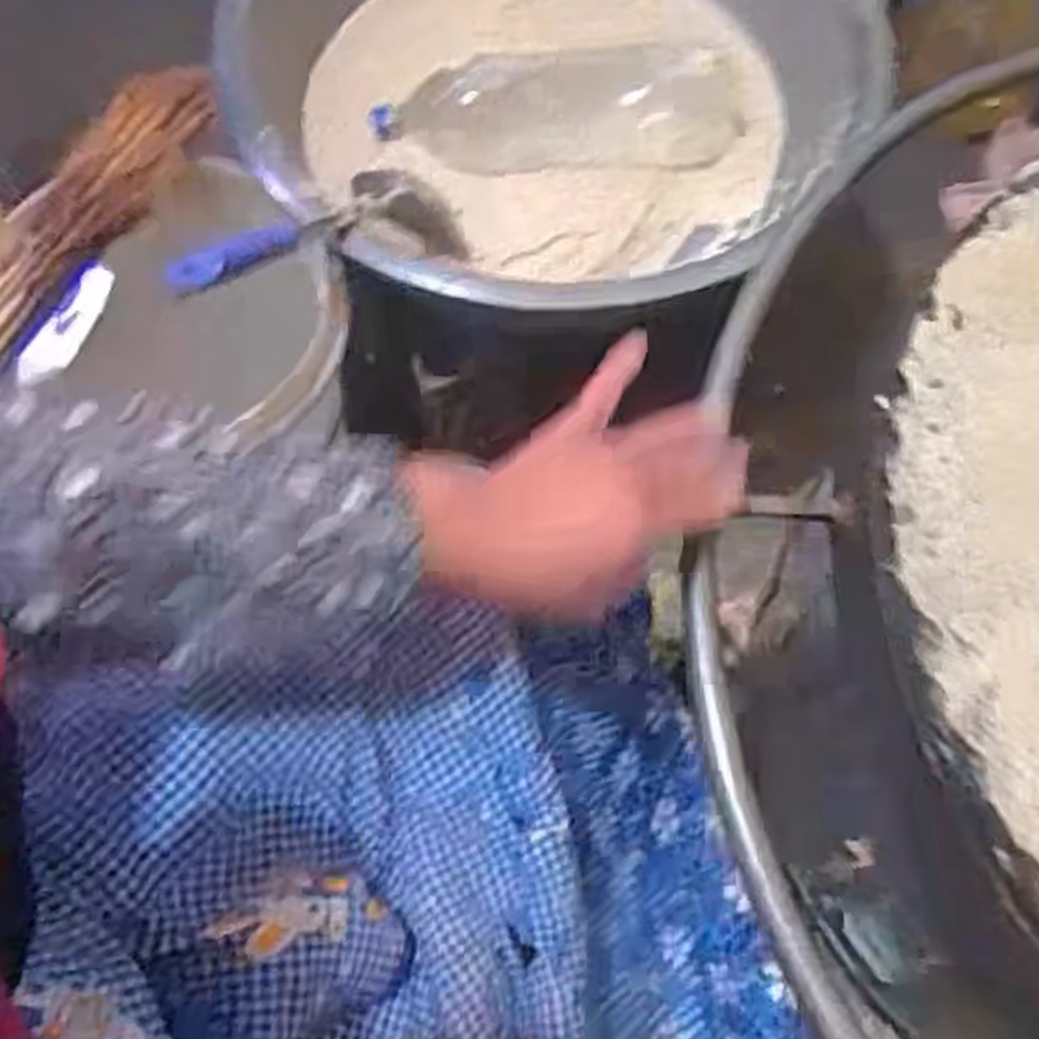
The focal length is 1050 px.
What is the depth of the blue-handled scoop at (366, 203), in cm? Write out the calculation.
Edges: (166, 269), (460, 227)
True size ≈ 21.5 cm
Size in the image = √((460 - 166)² + (269 - 227)²) = 297 px
Distance from the camera = focal length × true size / size in the image = 1050 × 21.5 / 297 = 76.0 cm
